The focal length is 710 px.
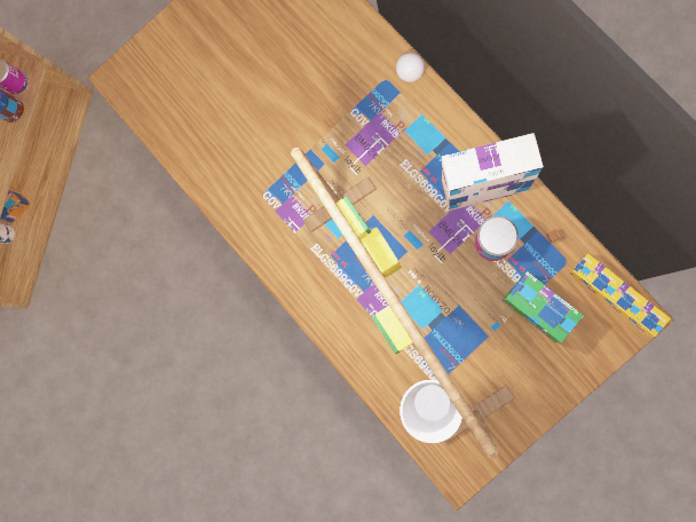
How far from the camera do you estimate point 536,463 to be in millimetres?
2179

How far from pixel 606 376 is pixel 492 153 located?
1.625 ft

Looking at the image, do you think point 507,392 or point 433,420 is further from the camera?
point 507,392

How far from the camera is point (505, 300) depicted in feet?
4.42

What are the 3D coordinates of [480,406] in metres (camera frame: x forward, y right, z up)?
(1.368, 0.254, -0.280)

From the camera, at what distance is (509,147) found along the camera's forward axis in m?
1.20

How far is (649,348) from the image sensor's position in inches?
85.32

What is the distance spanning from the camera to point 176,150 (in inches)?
59.54

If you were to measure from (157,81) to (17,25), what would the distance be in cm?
135.1

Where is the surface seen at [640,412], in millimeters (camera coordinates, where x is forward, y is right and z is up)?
(2153, 886, -459)

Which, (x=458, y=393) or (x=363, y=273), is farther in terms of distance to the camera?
(x=363, y=273)

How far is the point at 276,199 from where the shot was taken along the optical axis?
4.827 feet

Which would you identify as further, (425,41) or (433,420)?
(425,41)

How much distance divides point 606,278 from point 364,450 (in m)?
1.16

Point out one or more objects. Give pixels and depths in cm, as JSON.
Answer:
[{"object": "sponge", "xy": [392, 330], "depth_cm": 99.0}, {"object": "box", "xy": [490, 172], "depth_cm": 120.2}, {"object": "ball", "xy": [410, 66], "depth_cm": 140.7}, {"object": "can", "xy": [496, 238], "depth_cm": 129.7}]

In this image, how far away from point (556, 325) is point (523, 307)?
2.66 inches

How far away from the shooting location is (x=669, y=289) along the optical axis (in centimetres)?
217.6

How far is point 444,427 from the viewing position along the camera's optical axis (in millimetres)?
1015
